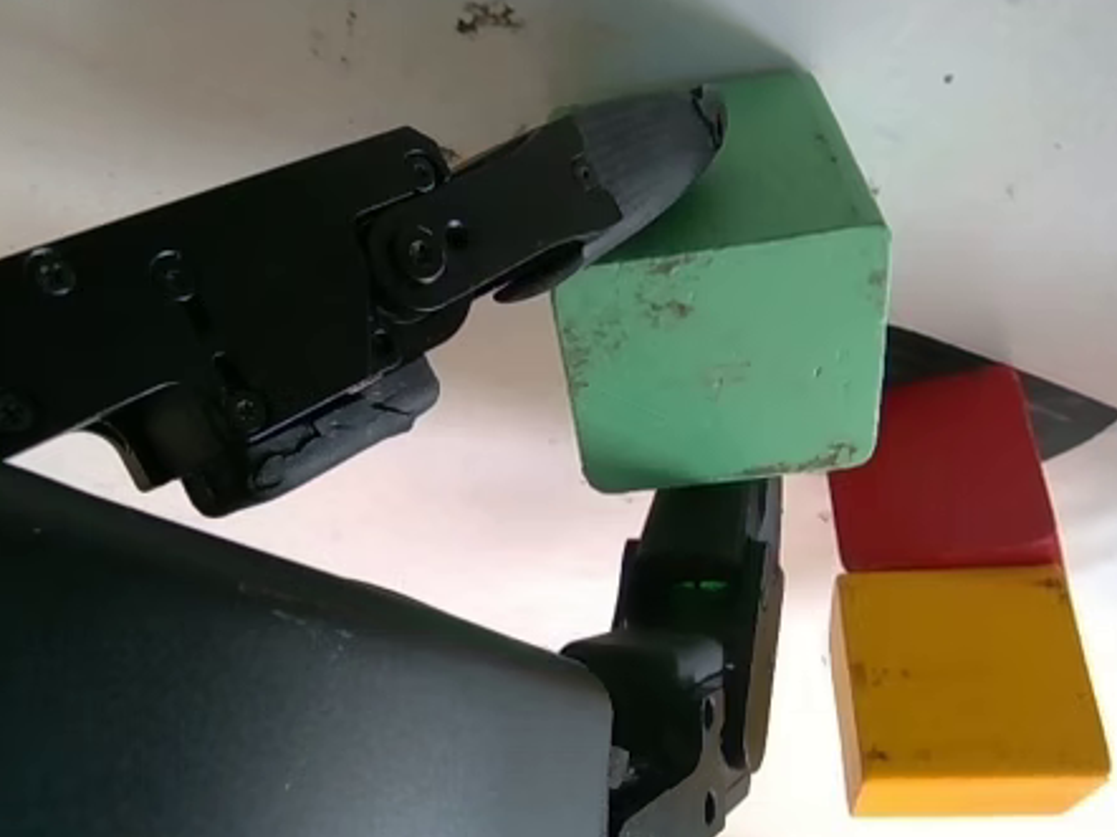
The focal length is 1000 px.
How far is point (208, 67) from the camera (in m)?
0.171
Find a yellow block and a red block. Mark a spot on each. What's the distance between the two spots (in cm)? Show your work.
Yellow block: pixel (959, 666), depth ≈ 20.9 cm
Red block: pixel (948, 491), depth ≈ 22.4 cm
Difference in the image plane ≈ 3.6 cm
Depth difference = 22.4 − 20.9 = 1.5 cm
Total distance = √(difference in the image plane² + depth difference²) = √(3.6² + 1.5²) = 3.9 cm
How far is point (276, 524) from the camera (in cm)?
33.0
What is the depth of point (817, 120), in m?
0.147
